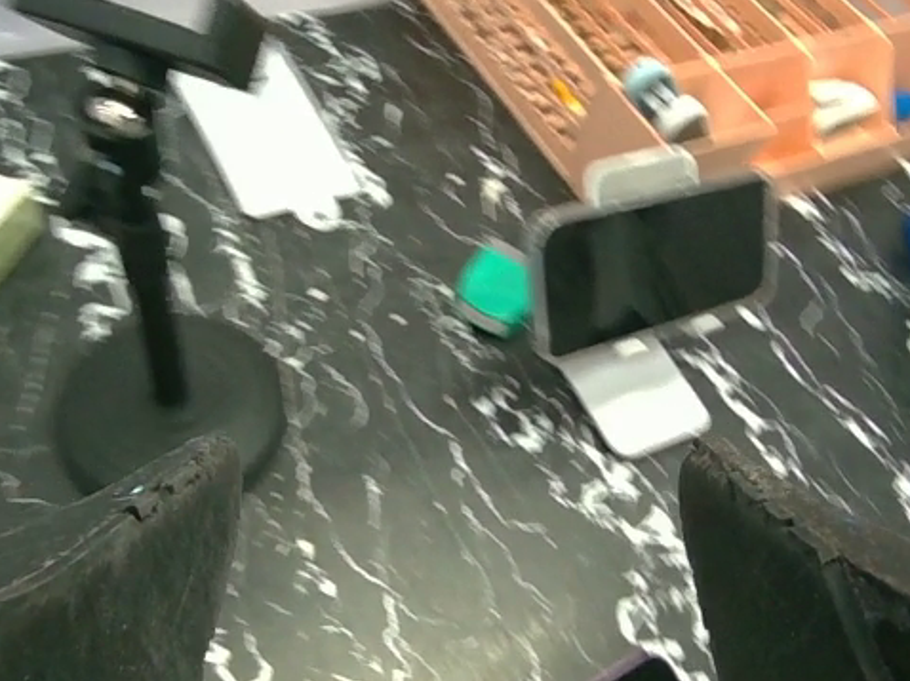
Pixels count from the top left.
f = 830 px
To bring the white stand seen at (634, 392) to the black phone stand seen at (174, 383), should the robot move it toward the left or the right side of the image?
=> left
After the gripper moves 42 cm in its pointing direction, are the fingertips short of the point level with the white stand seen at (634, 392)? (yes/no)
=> no
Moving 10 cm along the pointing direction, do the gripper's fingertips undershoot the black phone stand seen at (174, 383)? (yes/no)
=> yes
